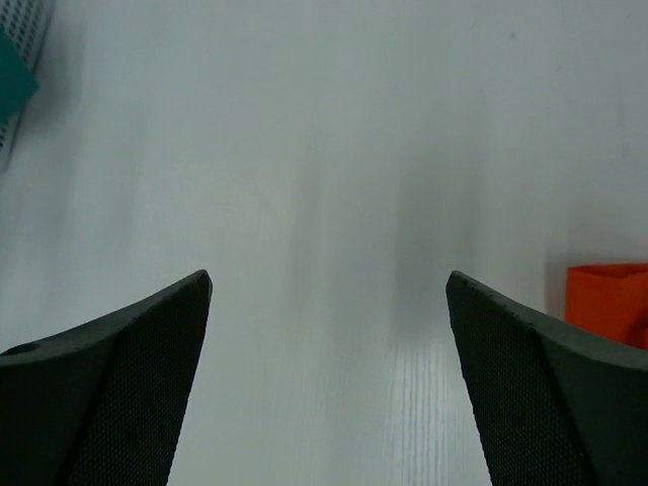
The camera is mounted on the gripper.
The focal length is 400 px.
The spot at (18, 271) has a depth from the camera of 52.9 centimetres.
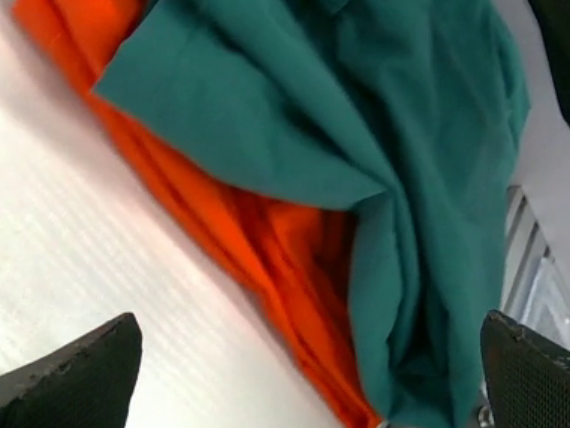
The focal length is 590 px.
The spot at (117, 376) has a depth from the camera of 13.4 centimetres.
